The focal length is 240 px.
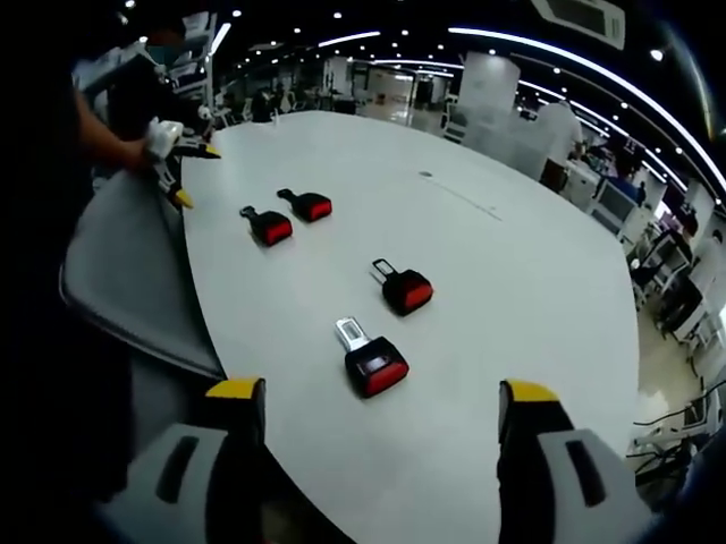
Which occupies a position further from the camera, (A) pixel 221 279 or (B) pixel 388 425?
(A) pixel 221 279

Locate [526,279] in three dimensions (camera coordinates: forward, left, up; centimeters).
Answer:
(35.6, -26.9, 0.0)

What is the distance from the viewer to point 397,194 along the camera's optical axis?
0.51 meters

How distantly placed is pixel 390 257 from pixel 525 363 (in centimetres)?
24.3

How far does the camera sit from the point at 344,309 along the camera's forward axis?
285 millimetres

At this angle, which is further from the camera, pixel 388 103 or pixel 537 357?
pixel 388 103

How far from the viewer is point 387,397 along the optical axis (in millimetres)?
216

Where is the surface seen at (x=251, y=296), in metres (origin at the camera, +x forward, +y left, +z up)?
(0.284, 0.156, -0.022)

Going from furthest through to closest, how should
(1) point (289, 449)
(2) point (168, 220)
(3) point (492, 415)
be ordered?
(2) point (168, 220) > (3) point (492, 415) > (1) point (289, 449)

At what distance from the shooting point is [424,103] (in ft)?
13.35

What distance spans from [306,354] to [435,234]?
29.6 cm

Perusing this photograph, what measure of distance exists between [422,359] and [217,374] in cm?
23.1

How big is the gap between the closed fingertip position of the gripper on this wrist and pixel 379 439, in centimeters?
10.6

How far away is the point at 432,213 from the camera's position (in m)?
0.46

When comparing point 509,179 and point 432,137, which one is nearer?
point 509,179

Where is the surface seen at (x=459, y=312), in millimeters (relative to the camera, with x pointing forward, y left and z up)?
(297, -115, -43)

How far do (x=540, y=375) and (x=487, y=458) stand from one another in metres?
0.13

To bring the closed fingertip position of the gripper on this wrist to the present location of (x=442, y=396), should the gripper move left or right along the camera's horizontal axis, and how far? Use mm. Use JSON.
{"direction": "right", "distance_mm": 70}

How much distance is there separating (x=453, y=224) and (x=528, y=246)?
17.5cm

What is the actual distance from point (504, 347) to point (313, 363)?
0.23 m

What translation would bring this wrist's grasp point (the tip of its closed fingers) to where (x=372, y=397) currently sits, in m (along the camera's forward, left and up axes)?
(0.090, 0.003, -0.054)

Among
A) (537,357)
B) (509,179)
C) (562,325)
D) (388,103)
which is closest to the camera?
(537,357)

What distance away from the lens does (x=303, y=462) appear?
163 millimetres

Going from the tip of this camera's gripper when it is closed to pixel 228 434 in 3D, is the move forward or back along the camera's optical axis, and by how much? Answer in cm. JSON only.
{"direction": "back", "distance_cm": 6.9}

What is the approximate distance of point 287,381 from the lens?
0.712 feet

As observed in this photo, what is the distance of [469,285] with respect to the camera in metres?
0.33

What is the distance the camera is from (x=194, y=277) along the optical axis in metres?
0.30
